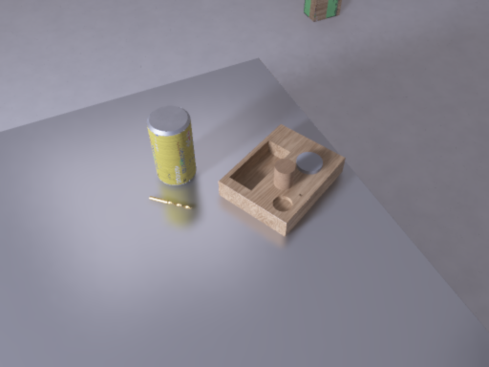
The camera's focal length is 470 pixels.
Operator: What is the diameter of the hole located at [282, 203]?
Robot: 3 centimetres
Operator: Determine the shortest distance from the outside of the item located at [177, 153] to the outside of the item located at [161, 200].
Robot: 3 centimetres
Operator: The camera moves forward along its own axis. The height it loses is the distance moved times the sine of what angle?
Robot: 50°
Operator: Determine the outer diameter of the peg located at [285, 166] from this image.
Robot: 3 centimetres
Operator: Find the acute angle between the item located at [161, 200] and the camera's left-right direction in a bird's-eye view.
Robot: 18°
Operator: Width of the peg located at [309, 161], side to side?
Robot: 4 centimetres
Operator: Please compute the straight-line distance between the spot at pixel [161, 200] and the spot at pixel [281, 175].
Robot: 20 centimetres
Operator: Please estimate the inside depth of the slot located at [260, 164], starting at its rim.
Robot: 3 centimetres
